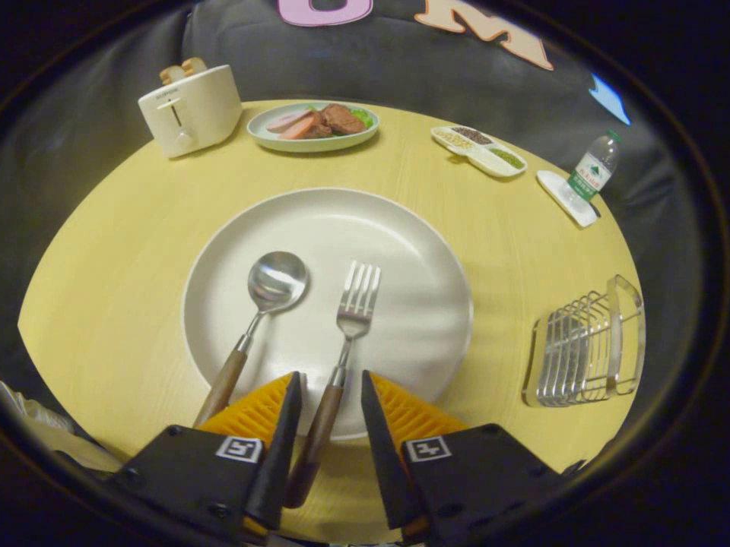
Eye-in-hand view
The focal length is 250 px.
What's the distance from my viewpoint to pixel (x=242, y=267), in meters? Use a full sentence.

The range from the camera to pixel (x=242, y=267) is 0.196 m.

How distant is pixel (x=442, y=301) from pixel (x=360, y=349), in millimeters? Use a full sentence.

The actual distance between pixel (x=360, y=349) and pixel (x=442, y=301) is close to 77 mm.

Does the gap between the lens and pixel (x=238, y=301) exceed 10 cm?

Yep

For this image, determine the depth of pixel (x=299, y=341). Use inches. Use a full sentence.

Along the camera's viewing axis, pixel (x=299, y=341) is 6.9 in out.

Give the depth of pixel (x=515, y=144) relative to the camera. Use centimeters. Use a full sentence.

Seen from the camera, pixel (x=515, y=144) lies at a depth of 48.2 cm.

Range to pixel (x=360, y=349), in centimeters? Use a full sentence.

From where the picture was taken, pixel (x=360, y=349) is about 17.5 cm away.

